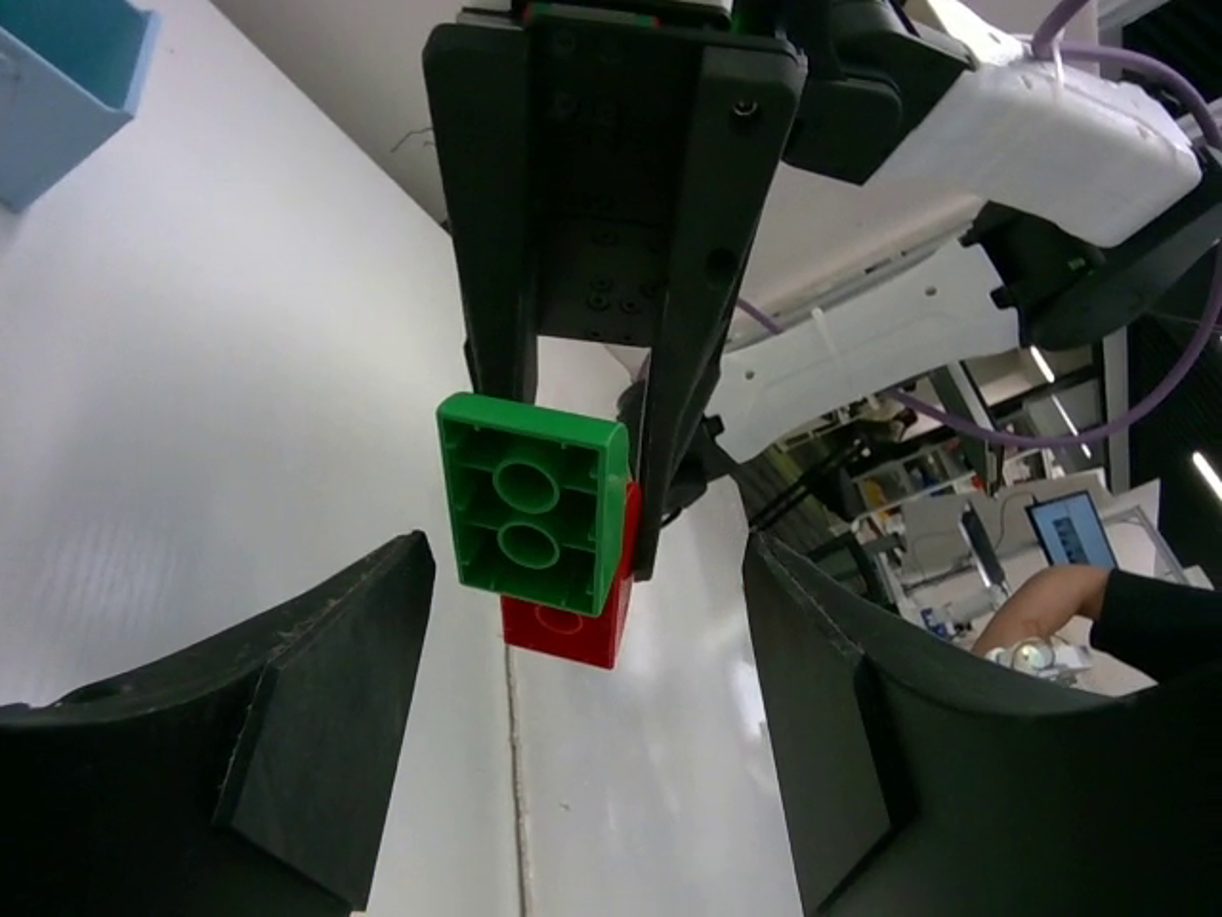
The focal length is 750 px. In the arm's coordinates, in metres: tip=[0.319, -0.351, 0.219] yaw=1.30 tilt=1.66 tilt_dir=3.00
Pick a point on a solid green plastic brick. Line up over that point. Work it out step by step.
Solid green plastic brick: pixel (537, 476)
Where the gripper would land: (529, 579)
Error right in the image ≈ -0.017 m
Error up in the image ≈ 0.006 m
Image right, in the arm's axes = (cos(yaw), sin(yaw)) = (cos(1.30), sin(1.30)) = (0.267, 0.964)
Image up, in the arm's axes = (-sin(yaw), cos(yaw)) = (-0.964, 0.267)
Move = error right × image right + error up × image up = -0.017 × (0.267, 0.964) + 0.006 × (-0.964, 0.267) = (-0.010, -0.015) m
Goal = tip + move = (0.319, -0.351) + (-0.010, -0.015) = (0.309, -0.366) m
Length of the move = √((-0.010)² + (-0.015)²) = 0.018 m
Lined up before moving (within 0.02 m)? 0.018 < 0.02, so yes
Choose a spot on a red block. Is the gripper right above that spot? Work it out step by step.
Red block: pixel (566, 635)
Where the gripper would land: (529, 579)
Error right in the image ≈ 0.031 m
Error up in the image ≈ 0.010 m (measured in the arm's xy plane; from this camera angle, the point appears below the landing spot)
Image right, in the arm's axes = (cos(yaw), sin(yaw)) = (cos(1.30), sin(1.30)) = (0.267, 0.964)
Image up, in the arm's axes = (-sin(yaw), cos(yaw)) = (-0.964, 0.267)
Move = error right × image right + error up × image up = 0.031 × (0.267, 0.964) + 0.010 × (-0.964, 0.267) = (-0.001, 0.033) m
Goal = tip + move = (0.319, -0.351) + (-0.001, 0.033) = (0.318, -0.318) m
Length of the move = √((-0.001)² + 0.033²) = 0.033 m
Lined up (within 0.02 m)? 0.033 ≥ 0.02, so no
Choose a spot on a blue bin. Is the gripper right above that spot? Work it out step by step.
Blue bin: pixel (73, 56)
Where the gripper would land: (529, 579)
Error right in the image ≈ -0.160 m
Error up in the image ≈ 0.263 m
Image right, in the arm's axes = (cos(yaw), sin(yaw)) = (cos(1.30), sin(1.30)) = (0.267, 0.964)
Image up, in the arm's axes = (-sin(yaw), cos(yaw)) = (-0.964, 0.267)
Move = error right × image right + error up × image up = -0.160 × (0.267, 0.964) + 0.263 × (-0.964, 0.267) = (-0.296, -0.084) m
Goal = tip + move = (0.319, -0.351) + (-0.296, -0.084) = (0.023, -0.435) m
Length of the move = √((-0.296)² + (-0.084)²) = 0.308 m
Lined up (within 0.02 m)? 0.308 ≥ 0.02, so no
